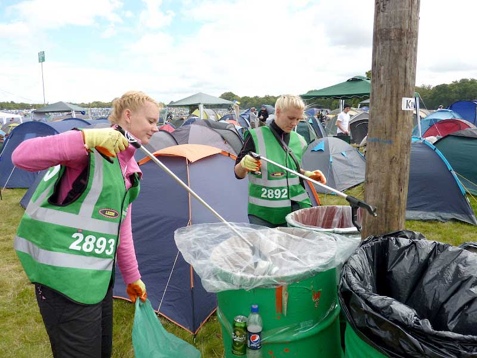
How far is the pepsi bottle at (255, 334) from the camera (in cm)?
152.9
